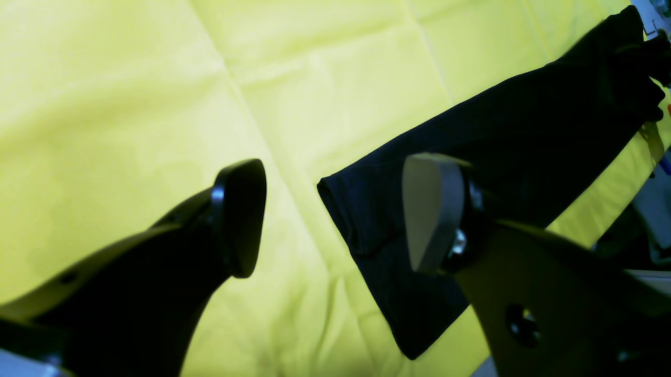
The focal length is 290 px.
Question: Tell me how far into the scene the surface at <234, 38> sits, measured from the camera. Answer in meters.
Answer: 0.26 m

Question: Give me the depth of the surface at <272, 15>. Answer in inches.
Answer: 11 in

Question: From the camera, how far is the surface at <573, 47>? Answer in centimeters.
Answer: 42 cm

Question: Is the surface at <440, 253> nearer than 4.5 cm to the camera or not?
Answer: No

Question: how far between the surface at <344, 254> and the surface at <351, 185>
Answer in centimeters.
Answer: 7 cm

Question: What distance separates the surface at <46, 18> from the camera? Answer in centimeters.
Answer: 20 cm

